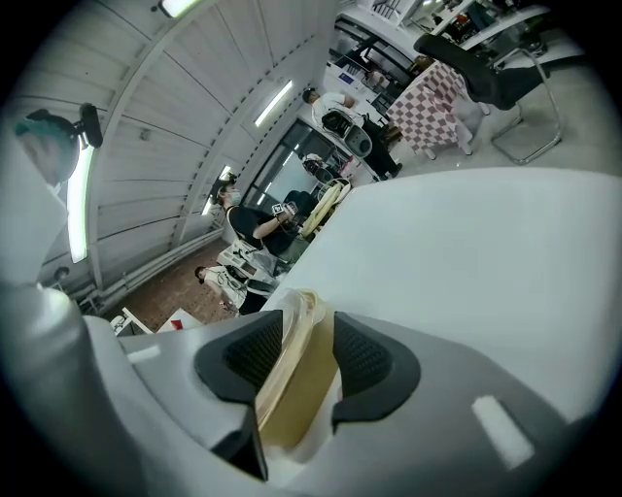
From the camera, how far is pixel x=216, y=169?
Its depth is about 288.4 cm.
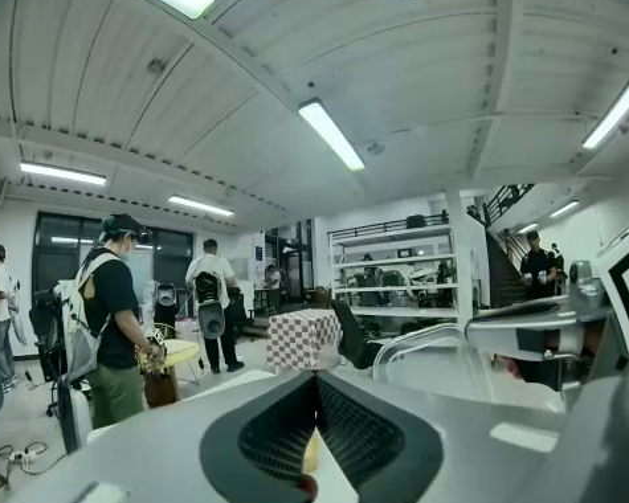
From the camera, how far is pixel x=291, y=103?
Its depth is about 169.1 cm.
